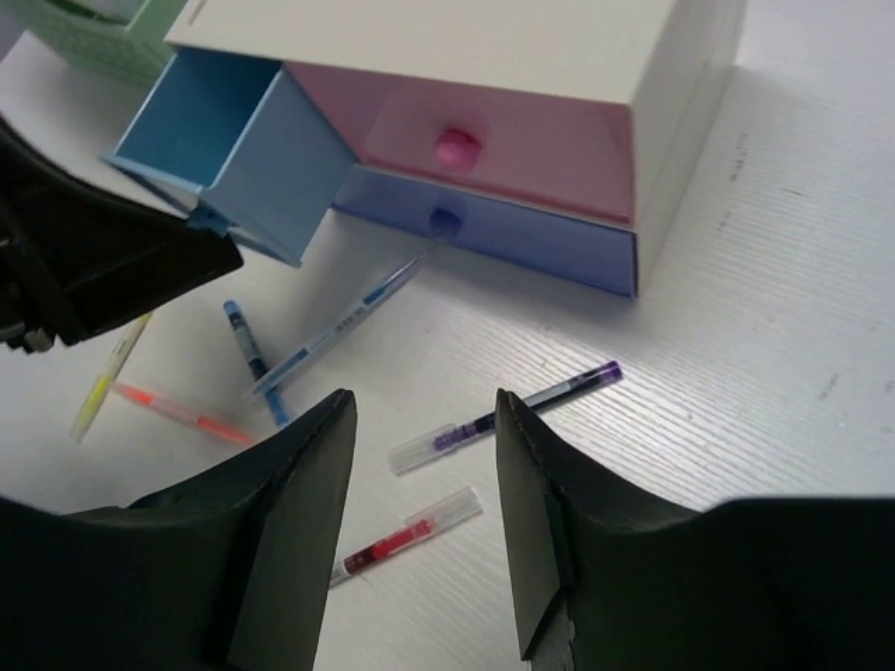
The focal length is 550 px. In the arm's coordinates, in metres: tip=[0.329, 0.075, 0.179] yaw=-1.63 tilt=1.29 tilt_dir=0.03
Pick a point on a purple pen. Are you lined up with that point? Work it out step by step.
Purple pen: pixel (452, 436)
Going straight down, the gripper lands at: (533, 484)
Gap right in the image ≈ -0.044 m
Gap up in the image ≈ 0.027 m
Image right, in the arm's axes = (cos(yaw), sin(yaw)) = (cos(-1.63), sin(-1.63)) = (-0.059, -0.998)
Image up, in the arm's axes = (-sin(yaw), cos(yaw)) = (0.998, -0.059)
Move = gap right × image right + gap up × image up = -0.044 × (-0.059, -0.998) + 0.027 × (0.998, -0.059) = (0.030, 0.042) m
New position = tip + move = (0.329, 0.075) + (0.030, 0.042) = (0.359, 0.117) m
Length of the move = √(0.030² + 0.042²) = 0.052 m
Lined up (within 0.02 m)? 0.052 ≥ 0.02, so no
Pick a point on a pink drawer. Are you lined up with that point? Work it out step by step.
Pink drawer: pixel (541, 150)
Going straight down, the gripper lands at: (533, 484)
Gap right in the image ≈ 0.033 m
Gap up in the image ≈ 0.108 m
Image right, in the arm's axes = (cos(yaw), sin(yaw)) = (cos(-1.63), sin(-1.63)) = (-0.059, -0.998)
Image up, in the arm's axes = (-sin(yaw), cos(yaw)) = (0.998, -0.059)
Move = gap right × image right + gap up × image up = 0.033 × (-0.059, -0.998) + 0.108 × (0.998, -0.059) = (0.106, -0.039) m
New position = tip + move = (0.329, 0.075) + (0.106, -0.039) = (0.435, 0.036) m
Length of the move = √(0.106² + (-0.039)²) = 0.113 m
Lined up (within 0.02 m)? 0.113 ≥ 0.02, so no
